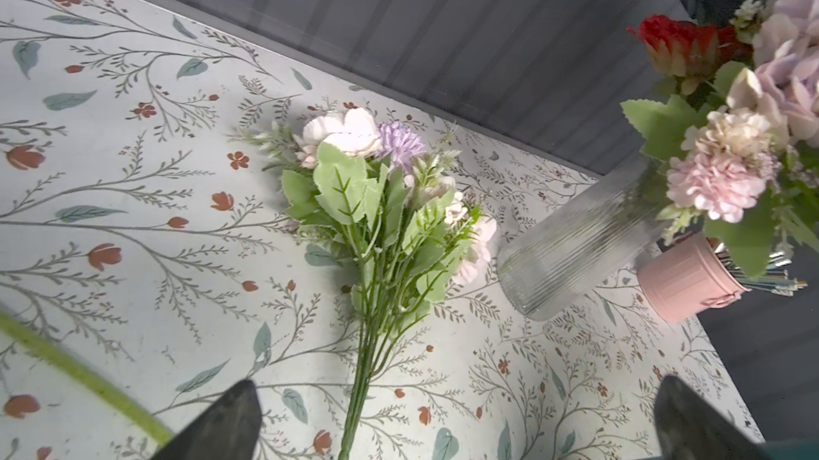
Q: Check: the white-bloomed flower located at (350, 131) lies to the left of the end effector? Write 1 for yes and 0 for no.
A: 1
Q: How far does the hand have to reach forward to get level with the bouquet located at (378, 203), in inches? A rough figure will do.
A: I'd say 7 in.
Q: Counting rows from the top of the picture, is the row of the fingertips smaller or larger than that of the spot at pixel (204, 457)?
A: The row number is smaller for the fingertips.
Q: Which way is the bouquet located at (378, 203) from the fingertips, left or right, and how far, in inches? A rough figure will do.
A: Close to 2 in to the left.
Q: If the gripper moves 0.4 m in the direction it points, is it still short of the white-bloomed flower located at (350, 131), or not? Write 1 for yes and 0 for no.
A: 0
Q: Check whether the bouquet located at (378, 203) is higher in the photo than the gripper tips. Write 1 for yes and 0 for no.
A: 1.
